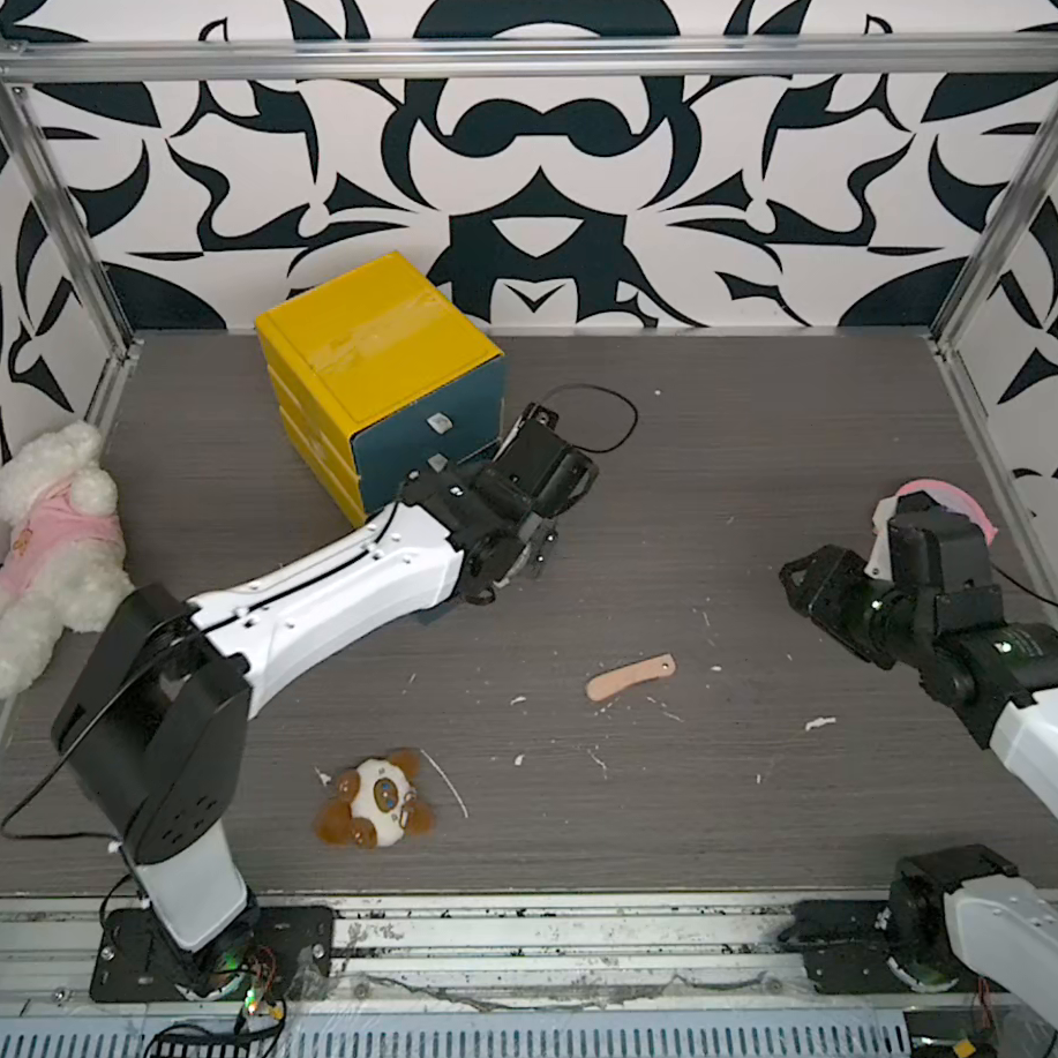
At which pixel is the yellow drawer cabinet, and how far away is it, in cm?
(342, 364), 85.7 cm
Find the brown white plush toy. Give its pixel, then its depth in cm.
(376, 803), 80.7 cm
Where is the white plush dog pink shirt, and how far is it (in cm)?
(65, 562), 89.1 cm
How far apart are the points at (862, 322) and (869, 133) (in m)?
0.31
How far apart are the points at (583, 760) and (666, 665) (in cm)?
13.2
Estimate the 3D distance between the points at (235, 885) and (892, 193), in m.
1.04
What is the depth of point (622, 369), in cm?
122.5
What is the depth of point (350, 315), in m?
0.94
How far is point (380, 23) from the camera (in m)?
0.94
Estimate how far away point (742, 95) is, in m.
1.00
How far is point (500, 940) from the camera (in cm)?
76.7
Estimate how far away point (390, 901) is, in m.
0.79
